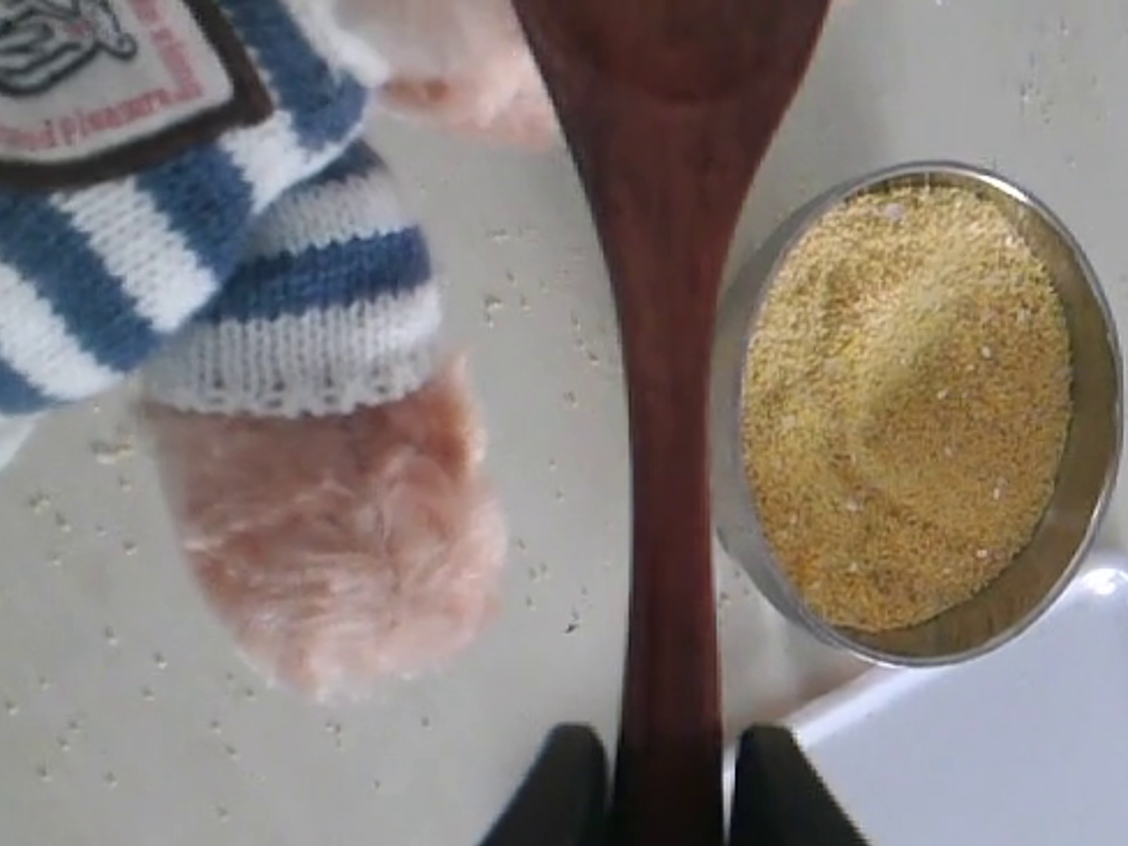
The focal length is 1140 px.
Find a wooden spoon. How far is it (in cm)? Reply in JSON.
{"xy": [671, 91], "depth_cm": 11.3}
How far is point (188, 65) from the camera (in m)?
0.128
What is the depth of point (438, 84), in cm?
15.7
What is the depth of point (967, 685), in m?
0.414
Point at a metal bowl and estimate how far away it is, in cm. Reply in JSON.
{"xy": [1011, 602], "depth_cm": 34.4}
